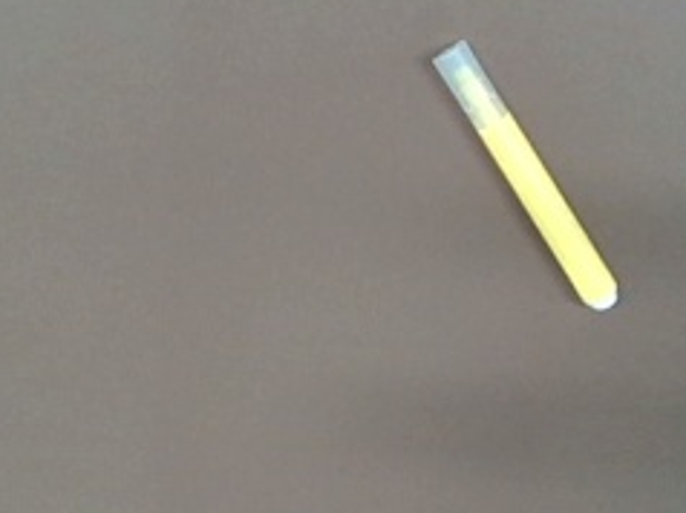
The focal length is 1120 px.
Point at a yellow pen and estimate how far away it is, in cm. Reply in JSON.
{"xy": [528, 180], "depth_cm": 47.1}
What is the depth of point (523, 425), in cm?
51.4
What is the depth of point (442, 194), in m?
0.48
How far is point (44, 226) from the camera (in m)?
0.48
